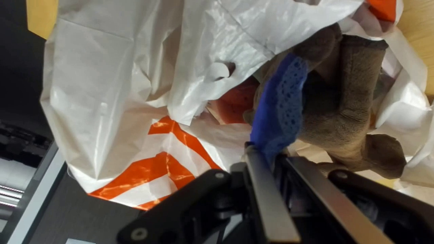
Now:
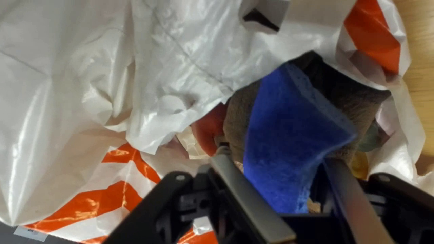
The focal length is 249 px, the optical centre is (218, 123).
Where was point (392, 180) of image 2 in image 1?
on the gripper
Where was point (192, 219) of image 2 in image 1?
on the gripper
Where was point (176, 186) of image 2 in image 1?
on the gripper
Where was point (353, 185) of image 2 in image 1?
on the gripper
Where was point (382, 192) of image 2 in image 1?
on the gripper
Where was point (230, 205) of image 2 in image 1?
on the gripper
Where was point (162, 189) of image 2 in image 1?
on the gripper
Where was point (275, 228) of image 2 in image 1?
on the gripper
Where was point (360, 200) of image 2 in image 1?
on the gripper
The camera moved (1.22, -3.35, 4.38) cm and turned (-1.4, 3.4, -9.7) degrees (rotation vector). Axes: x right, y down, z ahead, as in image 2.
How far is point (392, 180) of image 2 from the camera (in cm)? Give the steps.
Same point in image 1: it moves with the camera, so can't triangulate
Estimated depth ≈ 11.7 cm
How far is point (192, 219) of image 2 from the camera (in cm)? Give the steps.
Same point in image 1: it moves with the camera, so can't triangulate
Estimated depth ≈ 11.5 cm
